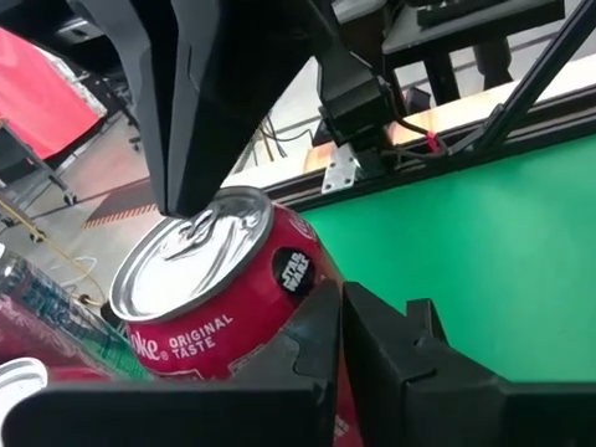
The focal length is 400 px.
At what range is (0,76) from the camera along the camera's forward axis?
442.1 centimetres

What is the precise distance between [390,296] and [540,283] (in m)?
0.136

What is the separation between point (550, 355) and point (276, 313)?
29.4 centimetres

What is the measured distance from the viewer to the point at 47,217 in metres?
4.104

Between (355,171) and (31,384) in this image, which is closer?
(31,384)

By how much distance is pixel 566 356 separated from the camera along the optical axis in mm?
296

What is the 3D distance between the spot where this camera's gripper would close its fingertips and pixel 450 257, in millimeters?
337

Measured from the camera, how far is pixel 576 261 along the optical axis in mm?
347

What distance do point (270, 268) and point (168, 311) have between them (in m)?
0.027

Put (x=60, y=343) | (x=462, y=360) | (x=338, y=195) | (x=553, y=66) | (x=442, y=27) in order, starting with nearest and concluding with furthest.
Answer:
(x=462, y=360), (x=60, y=343), (x=553, y=66), (x=338, y=195), (x=442, y=27)

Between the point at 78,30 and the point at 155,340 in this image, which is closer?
the point at 155,340

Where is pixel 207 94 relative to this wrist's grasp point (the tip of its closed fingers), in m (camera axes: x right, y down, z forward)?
(-0.037, -0.057, 0.006)

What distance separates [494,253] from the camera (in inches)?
15.38

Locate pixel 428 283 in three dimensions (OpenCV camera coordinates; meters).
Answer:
(0.132, 0.061, 0.402)

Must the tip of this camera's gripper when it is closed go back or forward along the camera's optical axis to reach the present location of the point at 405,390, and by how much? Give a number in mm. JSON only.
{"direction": "back", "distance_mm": 52}

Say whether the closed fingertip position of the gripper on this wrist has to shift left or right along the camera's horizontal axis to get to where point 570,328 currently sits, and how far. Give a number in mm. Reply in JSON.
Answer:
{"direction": "right", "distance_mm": 203}

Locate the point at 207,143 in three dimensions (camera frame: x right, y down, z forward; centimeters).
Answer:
(-2.7, -2.4, 12.0)

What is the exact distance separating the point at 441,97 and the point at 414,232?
96.4 centimetres

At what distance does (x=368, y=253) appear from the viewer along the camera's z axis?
469 millimetres

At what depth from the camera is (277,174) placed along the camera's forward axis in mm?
707

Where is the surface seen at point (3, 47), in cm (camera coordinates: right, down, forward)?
(-325.3, -193.9, 444.8)

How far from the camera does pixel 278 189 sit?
647mm

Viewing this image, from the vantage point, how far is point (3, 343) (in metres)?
0.151

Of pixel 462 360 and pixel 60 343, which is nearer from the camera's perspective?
pixel 462 360

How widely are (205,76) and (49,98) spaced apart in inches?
220.93

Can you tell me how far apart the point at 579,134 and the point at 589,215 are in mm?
126

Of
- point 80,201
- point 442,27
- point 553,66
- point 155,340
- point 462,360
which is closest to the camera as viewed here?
point 462,360
